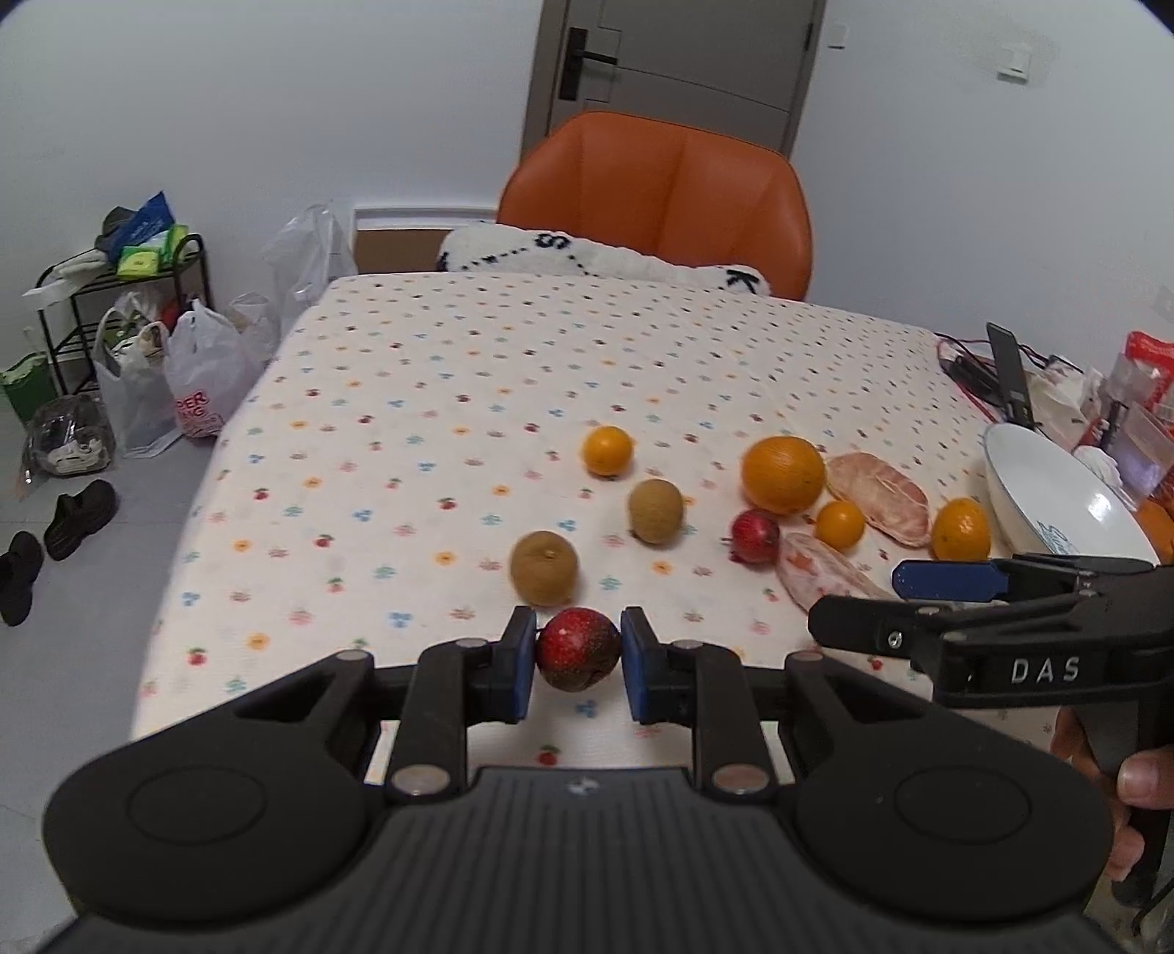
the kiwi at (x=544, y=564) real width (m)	0.025
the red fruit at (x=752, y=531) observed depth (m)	0.226
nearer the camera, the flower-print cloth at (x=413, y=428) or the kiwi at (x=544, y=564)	kiwi
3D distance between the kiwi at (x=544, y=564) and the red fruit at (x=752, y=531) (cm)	9.3
